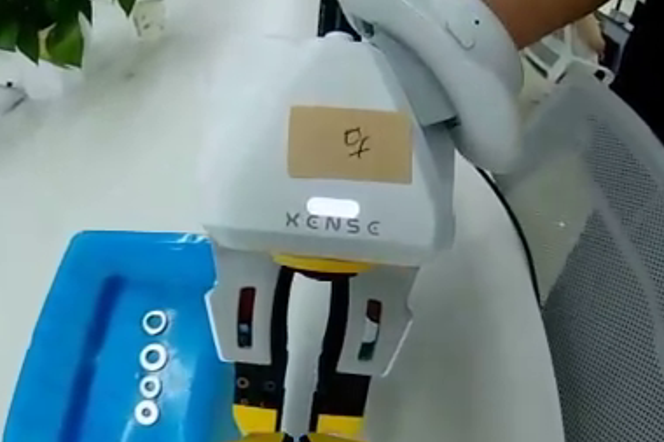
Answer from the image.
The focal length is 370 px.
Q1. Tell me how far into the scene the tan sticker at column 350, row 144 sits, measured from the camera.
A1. 7.3 centimetres

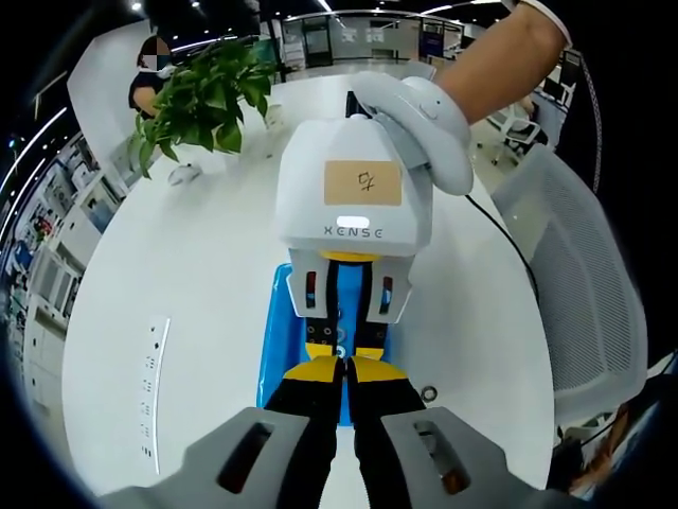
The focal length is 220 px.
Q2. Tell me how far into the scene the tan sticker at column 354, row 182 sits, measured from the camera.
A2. 7.2 centimetres

